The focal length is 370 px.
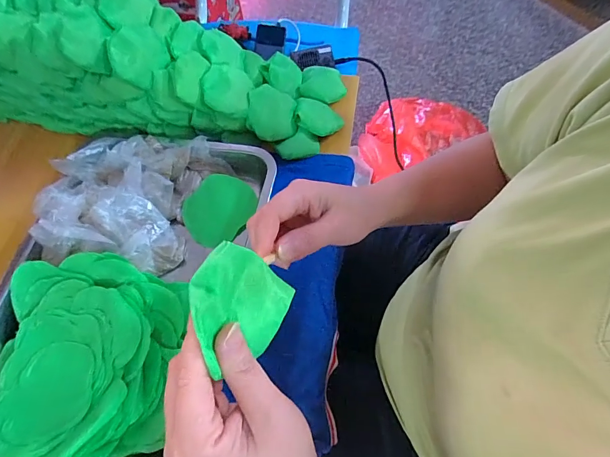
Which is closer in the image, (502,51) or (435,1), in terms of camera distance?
(502,51)

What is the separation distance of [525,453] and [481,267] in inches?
4.51

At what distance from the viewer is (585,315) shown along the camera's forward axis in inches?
8.41

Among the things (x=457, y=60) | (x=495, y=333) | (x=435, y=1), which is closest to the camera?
(x=495, y=333)

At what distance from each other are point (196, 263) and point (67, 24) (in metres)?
0.311

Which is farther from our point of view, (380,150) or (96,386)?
(380,150)

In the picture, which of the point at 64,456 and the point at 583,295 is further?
the point at 64,456

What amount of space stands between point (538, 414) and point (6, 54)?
25.22 inches

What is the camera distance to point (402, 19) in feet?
5.961

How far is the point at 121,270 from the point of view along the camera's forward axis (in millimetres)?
389

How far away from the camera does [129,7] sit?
1.521 ft

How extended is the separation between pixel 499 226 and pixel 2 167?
0.783m

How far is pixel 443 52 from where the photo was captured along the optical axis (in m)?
1.662

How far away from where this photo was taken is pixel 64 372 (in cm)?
35.6

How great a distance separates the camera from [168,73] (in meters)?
0.455

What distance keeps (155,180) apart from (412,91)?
1.259 meters

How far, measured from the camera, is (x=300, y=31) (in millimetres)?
766

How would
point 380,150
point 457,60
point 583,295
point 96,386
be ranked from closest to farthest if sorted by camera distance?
point 583,295
point 96,386
point 380,150
point 457,60

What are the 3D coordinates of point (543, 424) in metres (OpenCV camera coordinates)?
(0.132, 0.109, 0.204)

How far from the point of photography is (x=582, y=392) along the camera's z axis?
0.657 ft

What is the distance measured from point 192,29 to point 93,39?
0.125 meters

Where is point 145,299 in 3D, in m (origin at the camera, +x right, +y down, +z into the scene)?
(-0.168, 0.075, 0.387)

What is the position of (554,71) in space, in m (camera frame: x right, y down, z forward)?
(0.196, -0.124, 0.289)
